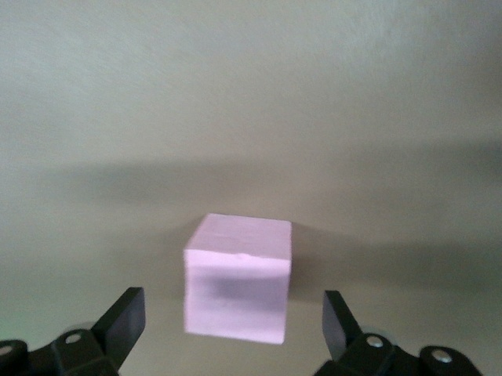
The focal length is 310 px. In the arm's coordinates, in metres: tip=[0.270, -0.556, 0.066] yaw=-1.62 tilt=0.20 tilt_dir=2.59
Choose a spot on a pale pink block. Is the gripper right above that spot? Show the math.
Pale pink block: at (238, 256)
Going straight down, the gripper lands at: (238, 291)
Error right in the image: about 0.000 m
Error up in the image: about 0.022 m
Image right, in the arm's axes = (cos(yaw), sin(yaw)) = (cos(-1.62), sin(-1.62)) = (-0.049, -0.999)
Image up, in the arm's axes = (-sin(yaw), cos(yaw)) = (0.999, -0.049)
Move = error right * image right + error up * image up = 0.000 * (-0.049, -0.999) + 0.022 * (0.999, -0.049) = (0.022, -0.001) m
Target = tip + move = (0.270, -0.556) + (0.022, -0.001) = (0.292, -0.557) m
Distance to move = sqrt(0.022^2 + (-0.001)^2) = 0.022 m
Lined up (within 0.02 m)? 0.022 >= 0.02, so no
